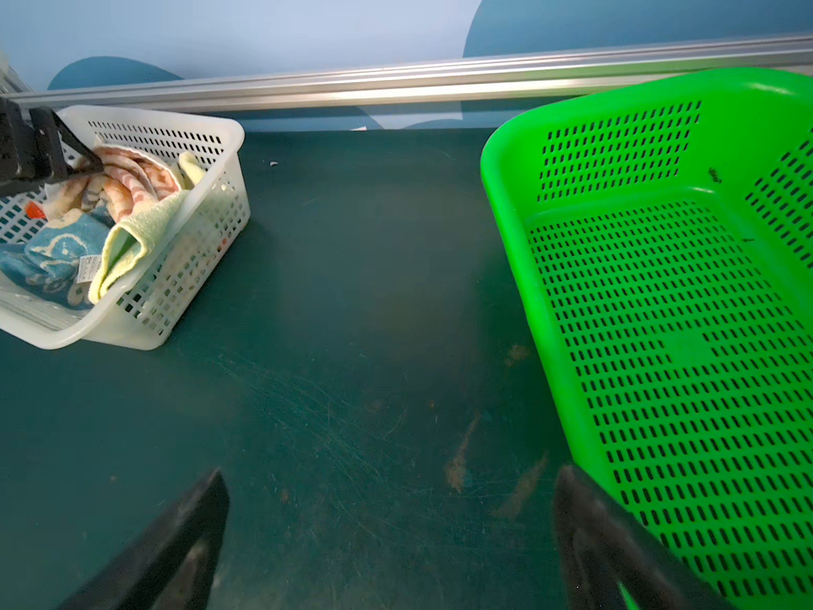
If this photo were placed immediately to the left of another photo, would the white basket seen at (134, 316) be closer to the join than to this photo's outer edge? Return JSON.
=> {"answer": "no"}
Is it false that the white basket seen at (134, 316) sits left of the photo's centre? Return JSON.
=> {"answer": "no"}
